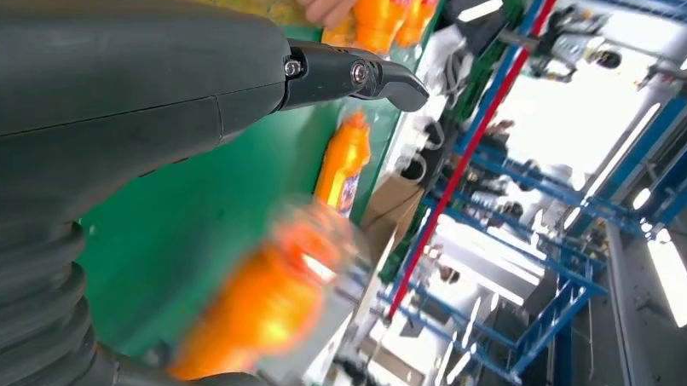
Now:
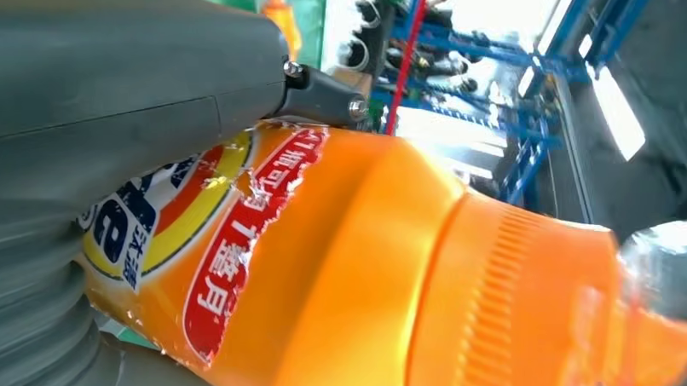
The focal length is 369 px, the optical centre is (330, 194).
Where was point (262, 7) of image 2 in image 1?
[343, 122]
